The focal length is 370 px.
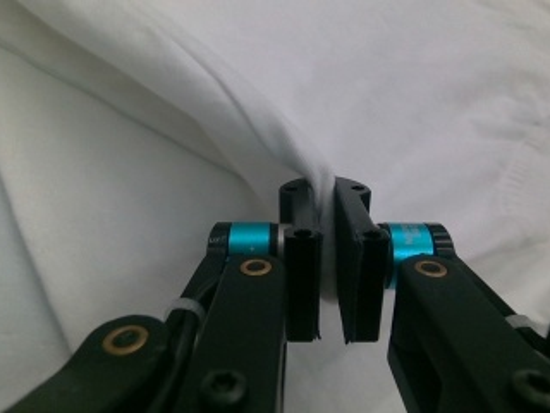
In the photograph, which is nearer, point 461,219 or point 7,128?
point 7,128

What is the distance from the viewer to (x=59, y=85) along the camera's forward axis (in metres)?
0.139

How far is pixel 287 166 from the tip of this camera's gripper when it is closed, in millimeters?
18

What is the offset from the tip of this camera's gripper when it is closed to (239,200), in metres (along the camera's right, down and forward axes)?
(-0.025, -0.004, 0.011)

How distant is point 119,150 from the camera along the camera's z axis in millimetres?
133

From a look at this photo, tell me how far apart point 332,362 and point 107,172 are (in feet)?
0.313

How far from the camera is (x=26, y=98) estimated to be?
5.22 inches

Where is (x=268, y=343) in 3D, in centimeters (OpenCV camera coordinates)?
(-0.1, 2.1, 5.6)

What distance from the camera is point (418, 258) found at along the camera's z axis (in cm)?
7.6

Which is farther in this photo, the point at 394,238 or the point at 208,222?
the point at 208,222

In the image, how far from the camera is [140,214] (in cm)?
12.3

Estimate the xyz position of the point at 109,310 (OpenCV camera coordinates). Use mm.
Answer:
(-46, 29, 106)

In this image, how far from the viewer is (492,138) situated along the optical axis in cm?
20.1

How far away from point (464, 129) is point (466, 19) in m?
0.117

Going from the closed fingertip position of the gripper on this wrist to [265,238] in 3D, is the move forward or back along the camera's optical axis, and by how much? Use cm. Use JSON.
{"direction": "back", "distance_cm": 2.3}

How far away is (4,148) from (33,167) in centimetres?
1.1

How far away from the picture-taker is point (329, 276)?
0.344ft

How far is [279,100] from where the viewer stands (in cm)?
16.4

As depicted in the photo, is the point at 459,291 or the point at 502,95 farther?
the point at 502,95

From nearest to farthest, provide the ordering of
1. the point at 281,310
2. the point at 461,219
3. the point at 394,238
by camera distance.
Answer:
the point at 281,310, the point at 394,238, the point at 461,219

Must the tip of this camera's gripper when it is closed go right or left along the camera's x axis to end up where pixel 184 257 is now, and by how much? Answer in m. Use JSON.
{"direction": "left", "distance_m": 0.043}

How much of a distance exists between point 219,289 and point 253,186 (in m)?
0.062

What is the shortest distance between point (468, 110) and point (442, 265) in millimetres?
165

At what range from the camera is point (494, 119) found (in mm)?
210

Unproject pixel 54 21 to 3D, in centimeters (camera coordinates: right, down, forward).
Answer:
(-6.0, -5.1, 10.4)

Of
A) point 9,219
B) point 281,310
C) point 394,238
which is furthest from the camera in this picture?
point 9,219

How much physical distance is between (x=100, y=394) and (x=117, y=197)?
84mm
